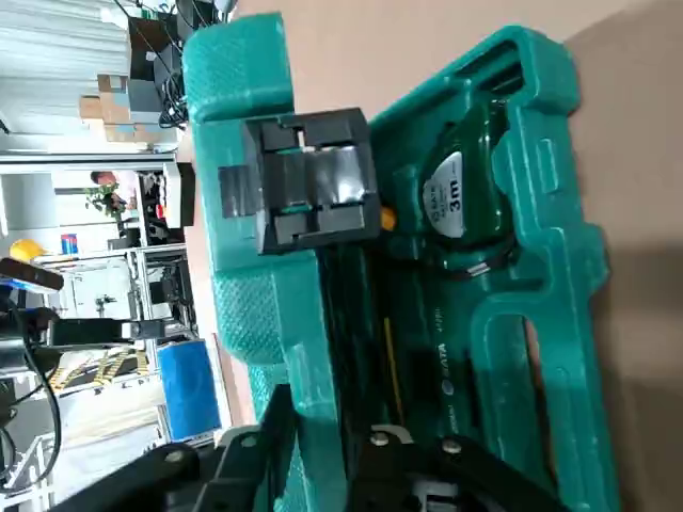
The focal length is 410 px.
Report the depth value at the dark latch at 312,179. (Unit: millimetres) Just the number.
132
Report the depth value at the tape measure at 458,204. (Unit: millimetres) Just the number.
209
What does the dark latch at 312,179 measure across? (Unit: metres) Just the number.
0.050
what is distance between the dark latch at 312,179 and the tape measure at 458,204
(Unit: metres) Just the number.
0.103
